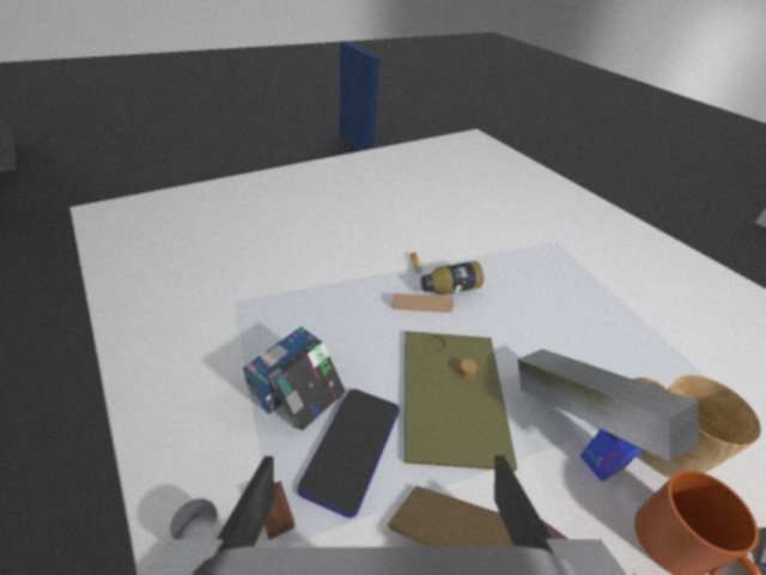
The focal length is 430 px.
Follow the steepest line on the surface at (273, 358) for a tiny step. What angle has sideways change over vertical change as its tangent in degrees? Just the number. 90
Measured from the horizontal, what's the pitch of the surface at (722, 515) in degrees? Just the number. 89
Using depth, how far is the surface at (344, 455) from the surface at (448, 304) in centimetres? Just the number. 30.6
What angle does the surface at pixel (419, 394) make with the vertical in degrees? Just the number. 90
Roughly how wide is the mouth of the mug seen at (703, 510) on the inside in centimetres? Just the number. 7.5
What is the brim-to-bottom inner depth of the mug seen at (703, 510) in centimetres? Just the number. 7.6
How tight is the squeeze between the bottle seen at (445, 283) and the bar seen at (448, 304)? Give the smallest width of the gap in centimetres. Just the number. 0.9
